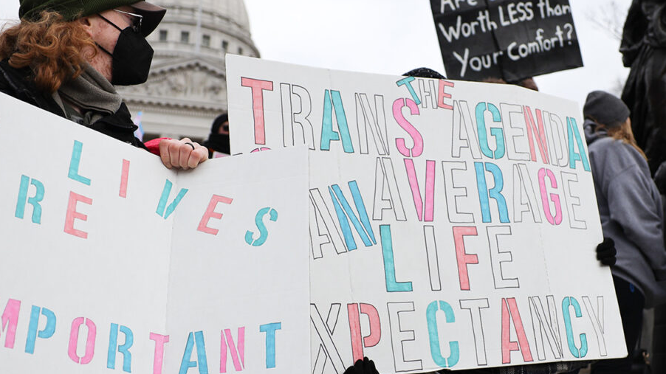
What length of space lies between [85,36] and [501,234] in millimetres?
1445

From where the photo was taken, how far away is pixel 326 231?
8.25 feet

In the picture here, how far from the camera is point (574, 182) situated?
3.08 metres

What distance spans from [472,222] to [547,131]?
607 mm

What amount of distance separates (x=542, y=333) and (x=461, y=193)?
1.74 ft

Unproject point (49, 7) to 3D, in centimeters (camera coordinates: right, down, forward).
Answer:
(-76, -49, 233)

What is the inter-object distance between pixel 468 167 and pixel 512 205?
20 cm

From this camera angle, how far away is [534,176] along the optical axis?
299cm

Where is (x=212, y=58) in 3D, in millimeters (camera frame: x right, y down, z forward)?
(-10139, -10910, 71684)

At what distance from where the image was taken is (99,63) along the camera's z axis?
2.36 meters

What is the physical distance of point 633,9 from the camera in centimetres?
687

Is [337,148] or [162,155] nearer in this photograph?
[162,155]

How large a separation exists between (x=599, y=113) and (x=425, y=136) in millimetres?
1608

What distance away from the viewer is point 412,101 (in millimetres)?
2901

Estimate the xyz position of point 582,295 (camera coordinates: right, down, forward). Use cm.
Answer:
(87, 38, 285)

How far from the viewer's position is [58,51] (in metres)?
2.17

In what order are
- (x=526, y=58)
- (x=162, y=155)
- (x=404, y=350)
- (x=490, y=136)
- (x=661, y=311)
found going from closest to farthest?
1. (x=162, y=155)
2. (x=404, y=350)
3. (x=490, y=136)
4. (x=661, y=311)
5. (x=526, y=58)

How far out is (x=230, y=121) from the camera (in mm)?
2520

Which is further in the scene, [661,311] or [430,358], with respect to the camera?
[661,311]

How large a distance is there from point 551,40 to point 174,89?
62693 millimetres

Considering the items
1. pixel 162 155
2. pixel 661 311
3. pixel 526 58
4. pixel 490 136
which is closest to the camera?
pixel 162 155

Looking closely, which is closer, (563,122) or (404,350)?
(404,350)

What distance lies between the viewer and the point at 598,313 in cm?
286
